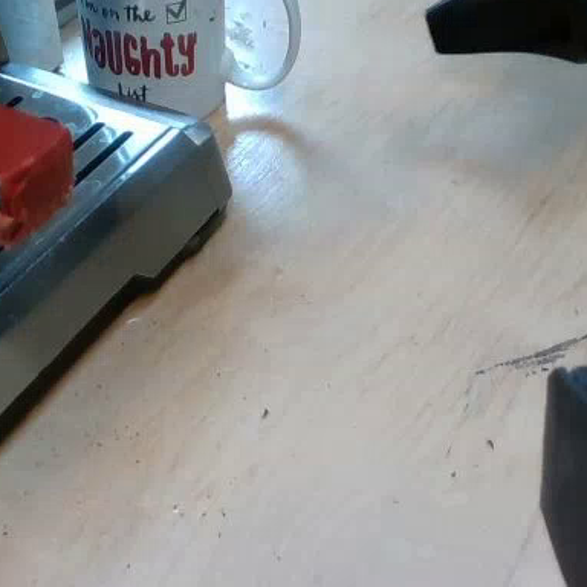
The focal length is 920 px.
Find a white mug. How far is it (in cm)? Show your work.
Pixel: (156, 6)
Endpoints: (81, 22), (296, 2)
Size in pixels = sqrt((296 - 81)^2 + (22 - 2)^2) = 216 px
Actual size: about 11.6 cm
Depth = focal length * actual size / size in pixels = 920 * 11.6 / 216 = 49.4 cm
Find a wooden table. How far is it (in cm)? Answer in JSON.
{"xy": [408, 312], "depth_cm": 40.7}
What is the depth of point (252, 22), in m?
0.62
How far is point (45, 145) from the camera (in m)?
0.17
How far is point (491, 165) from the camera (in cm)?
49.1
